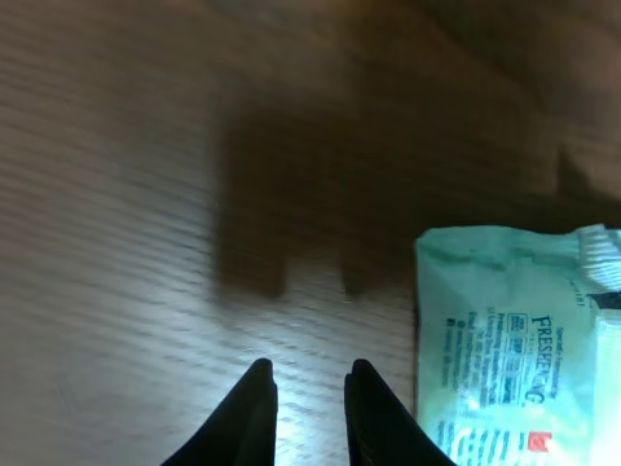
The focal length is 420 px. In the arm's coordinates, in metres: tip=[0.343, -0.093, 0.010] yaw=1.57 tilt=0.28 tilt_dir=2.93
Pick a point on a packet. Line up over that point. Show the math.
Packet: at (569, 325)
Spot straight below the gripper: (299, 344)
Gap right in the picture ≈ 0.057 m
Gap up in the picture ≈ 0.015 m
Picture right, in the arm's axes = (cos(yaw), sin(yaw)) = (cos(1.57), sin(1.57)) = (0.001, 1.000)
Picture up, in the arm's axes = (-sin(yaw), cos(yaw)) = (-1.000, 0.001)
Move = gap right · picture right + gap up · picture up = 0.057 · (0.001, 1.000) + 0.015 · (-1.000, 0.001) = (-0.015, 0.057) m
Target = tip + move = (0.343, -0.093) + (-0.015, 0.057) = (0.328, -0.036) m
Length of the move = √((-0.015)² + 0.057²) = 0.059 m
Lined up already (within 0.02 m)? 0.059 ≥ 0.02, so no
